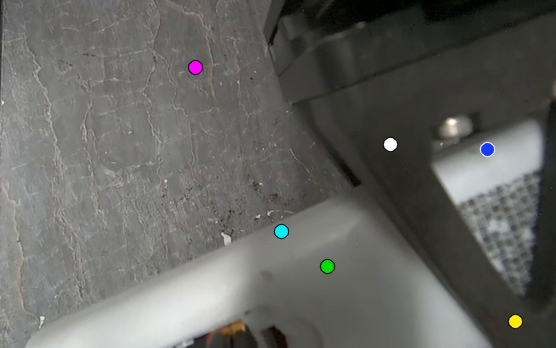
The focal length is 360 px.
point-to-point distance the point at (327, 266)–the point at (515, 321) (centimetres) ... 4.3
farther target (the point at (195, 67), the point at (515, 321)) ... point at (195, 67)
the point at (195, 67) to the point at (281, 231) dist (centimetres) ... 27.8
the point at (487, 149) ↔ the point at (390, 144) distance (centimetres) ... 4.0
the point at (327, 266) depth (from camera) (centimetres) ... 9.7
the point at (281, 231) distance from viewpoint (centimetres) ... 10.0
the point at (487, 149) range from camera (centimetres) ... 9.7
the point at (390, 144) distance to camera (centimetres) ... 7.1
